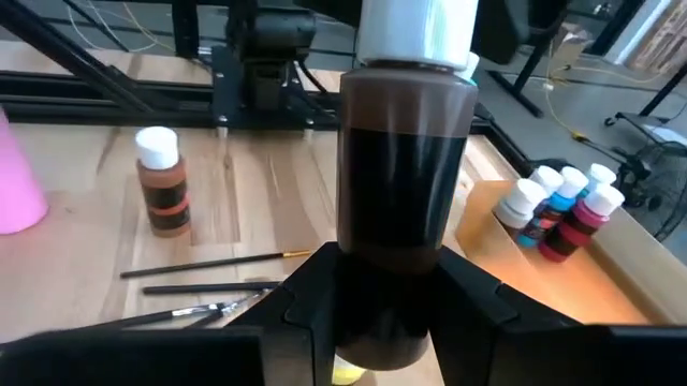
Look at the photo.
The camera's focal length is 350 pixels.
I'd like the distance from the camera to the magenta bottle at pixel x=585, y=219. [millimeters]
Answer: Maybe 358mm.
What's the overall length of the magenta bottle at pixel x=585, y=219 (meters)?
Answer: Best guess, 0.102m.
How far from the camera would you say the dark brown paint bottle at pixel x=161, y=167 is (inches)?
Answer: It's 10.3in away.
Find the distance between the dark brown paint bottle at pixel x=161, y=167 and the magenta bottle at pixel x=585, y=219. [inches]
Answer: Somewhere around 15.8in.
